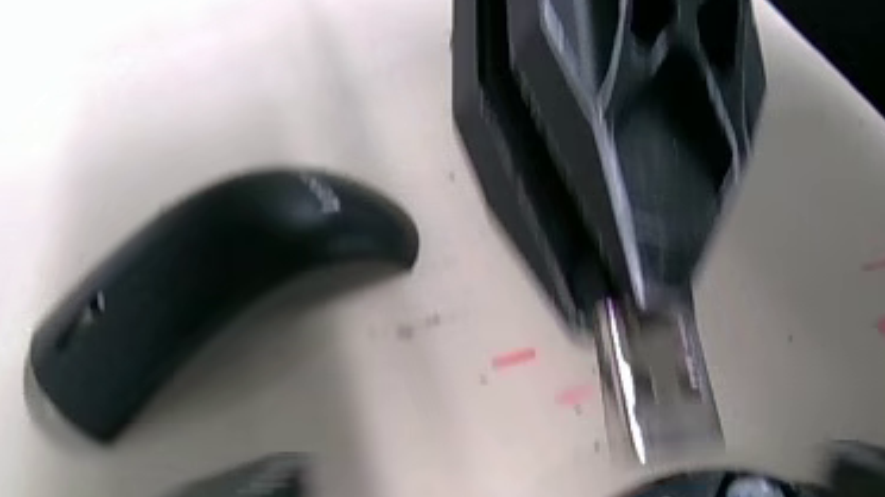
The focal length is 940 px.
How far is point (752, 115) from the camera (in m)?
0.11
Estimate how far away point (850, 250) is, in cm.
25.6
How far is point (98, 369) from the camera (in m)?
0.25
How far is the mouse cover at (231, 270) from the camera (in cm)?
26.2
